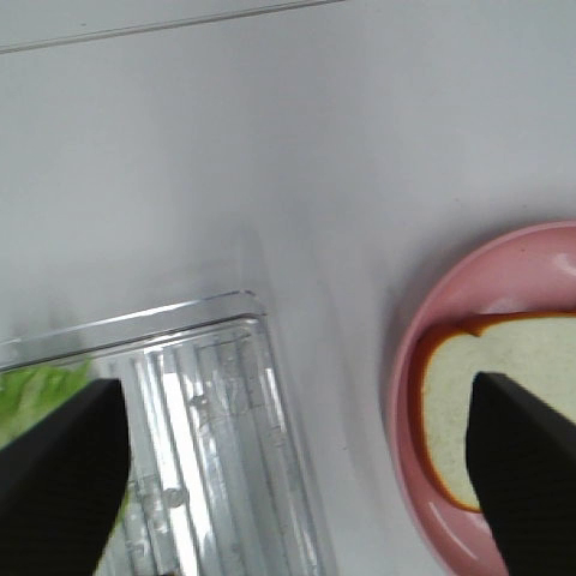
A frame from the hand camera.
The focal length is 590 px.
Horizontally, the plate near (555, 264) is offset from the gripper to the right.
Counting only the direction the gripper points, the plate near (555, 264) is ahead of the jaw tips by 206 mm.
